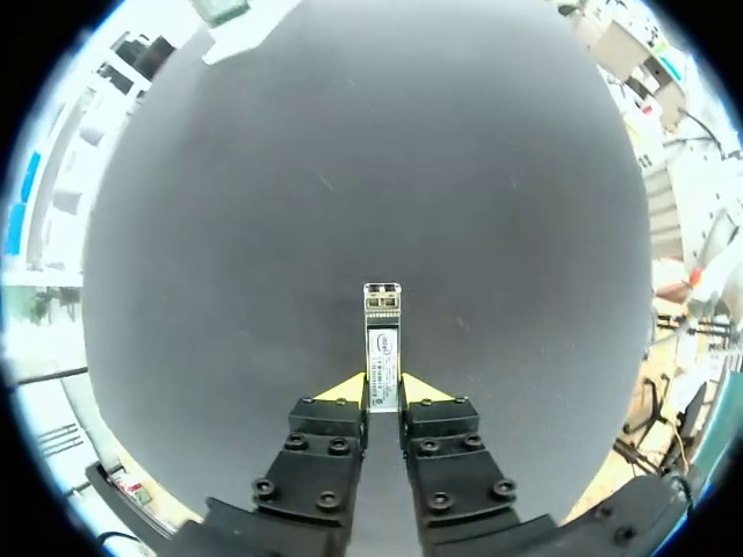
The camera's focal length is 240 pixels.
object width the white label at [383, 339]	0.012 metres
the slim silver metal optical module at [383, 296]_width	0.013 metres
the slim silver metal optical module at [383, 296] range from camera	0.093 metres
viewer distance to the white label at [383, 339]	0.094 metres
